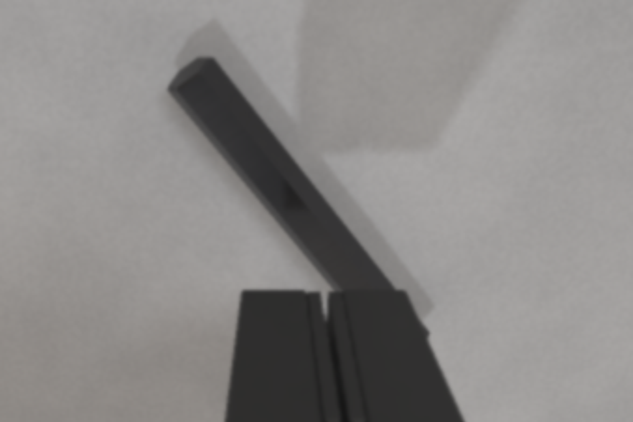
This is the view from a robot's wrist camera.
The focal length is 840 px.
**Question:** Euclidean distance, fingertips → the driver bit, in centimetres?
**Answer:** Approximately 2.8 cm

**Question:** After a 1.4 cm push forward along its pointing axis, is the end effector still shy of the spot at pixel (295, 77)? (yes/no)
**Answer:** Yes

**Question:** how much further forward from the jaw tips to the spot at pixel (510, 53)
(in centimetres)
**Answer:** Approximately 3.0 cm

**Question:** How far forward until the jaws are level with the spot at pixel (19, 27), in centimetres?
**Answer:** Approximately 2.8 cm

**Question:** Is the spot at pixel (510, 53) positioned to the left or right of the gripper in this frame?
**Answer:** Right

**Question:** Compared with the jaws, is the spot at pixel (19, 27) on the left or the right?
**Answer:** Left

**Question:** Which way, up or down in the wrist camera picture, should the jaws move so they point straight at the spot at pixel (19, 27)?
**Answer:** Up

